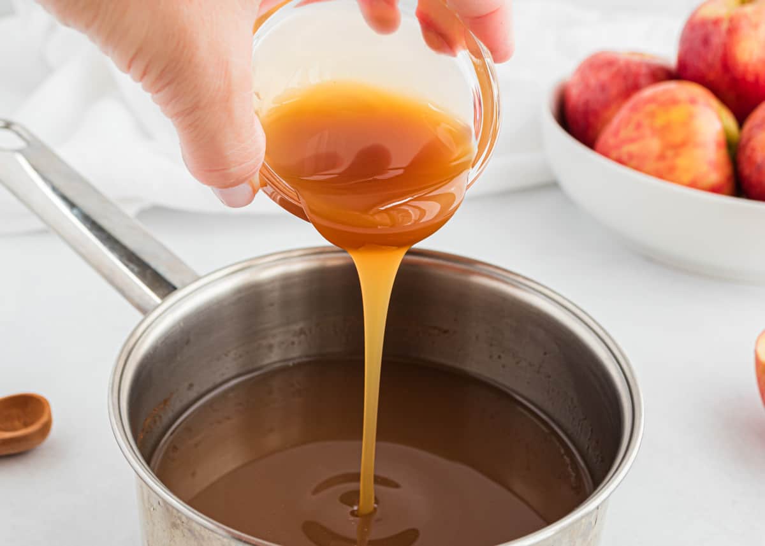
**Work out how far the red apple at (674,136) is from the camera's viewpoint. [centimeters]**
Somewhere near 73.3 centimeters.

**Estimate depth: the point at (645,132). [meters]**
0.741 meters or so.

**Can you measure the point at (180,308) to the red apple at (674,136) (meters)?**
About 0.296 meters.

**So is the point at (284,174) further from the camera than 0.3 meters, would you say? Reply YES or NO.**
YES

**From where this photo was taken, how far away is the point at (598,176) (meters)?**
Close to 0.744 meters.

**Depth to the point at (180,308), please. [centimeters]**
The depth is 57.5 centimeters.

